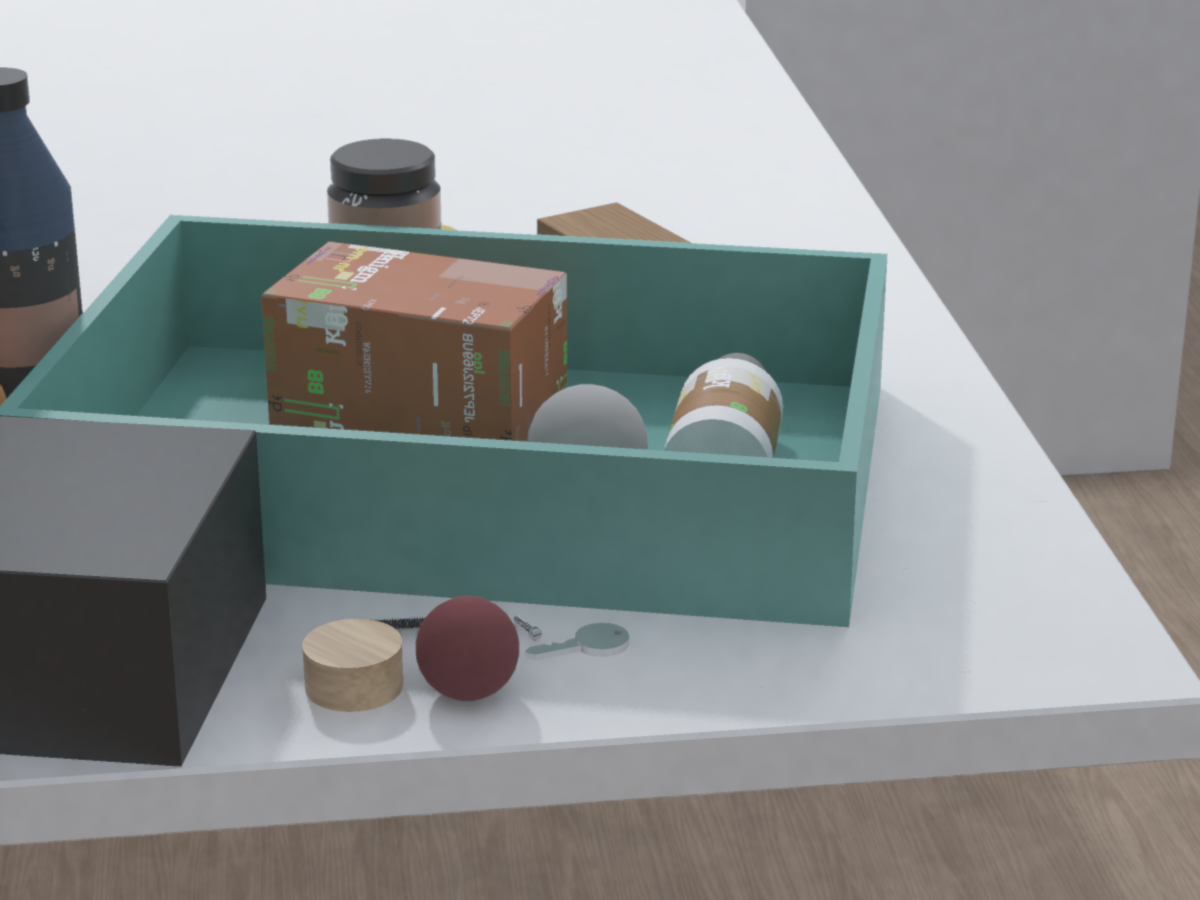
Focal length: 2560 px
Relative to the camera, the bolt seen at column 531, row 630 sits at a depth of 109.8 cm.
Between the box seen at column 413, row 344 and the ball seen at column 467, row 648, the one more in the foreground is the ball.
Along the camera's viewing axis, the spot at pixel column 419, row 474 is 111.1 cm out.
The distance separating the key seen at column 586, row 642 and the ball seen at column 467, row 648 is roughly 7.8 cm.
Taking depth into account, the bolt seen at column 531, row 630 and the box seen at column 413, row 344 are 20.2 cm apart.
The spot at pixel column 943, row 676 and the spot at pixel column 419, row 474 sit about 24.0 cm from each other.
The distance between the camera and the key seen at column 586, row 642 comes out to 109.2 cm.
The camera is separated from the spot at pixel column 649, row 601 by 112.1 cm.
